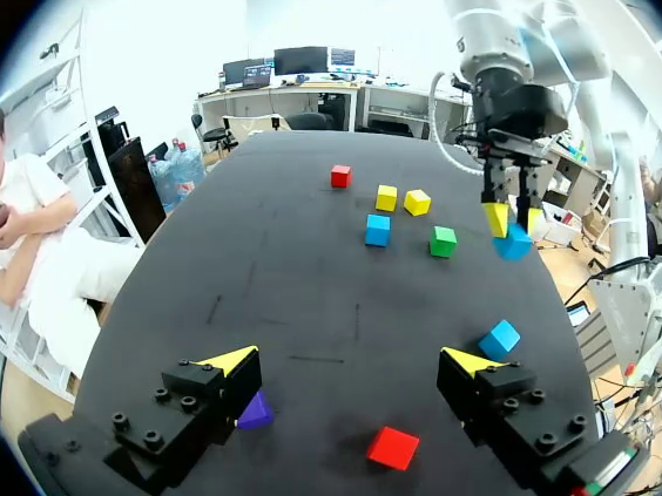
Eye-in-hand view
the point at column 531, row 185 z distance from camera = 0.20 meters.
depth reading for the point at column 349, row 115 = 2.21 meters.
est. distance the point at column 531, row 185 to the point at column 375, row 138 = 0.53 meters.
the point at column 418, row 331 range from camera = 0.24 meters.
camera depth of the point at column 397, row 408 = 0.18 meters.
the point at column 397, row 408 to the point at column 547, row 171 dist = 2.17 meters.
